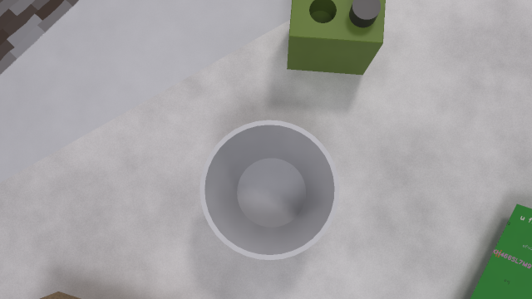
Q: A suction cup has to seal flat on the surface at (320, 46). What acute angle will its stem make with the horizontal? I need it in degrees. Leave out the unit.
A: 0
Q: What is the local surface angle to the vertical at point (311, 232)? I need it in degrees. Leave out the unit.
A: 10
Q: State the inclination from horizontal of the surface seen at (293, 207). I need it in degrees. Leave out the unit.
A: 0
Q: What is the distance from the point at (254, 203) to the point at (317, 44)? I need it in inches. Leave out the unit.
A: 5.1
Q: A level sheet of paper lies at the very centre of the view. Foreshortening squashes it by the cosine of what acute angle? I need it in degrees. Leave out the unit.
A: 7
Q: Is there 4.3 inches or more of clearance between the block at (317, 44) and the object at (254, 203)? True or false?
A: false
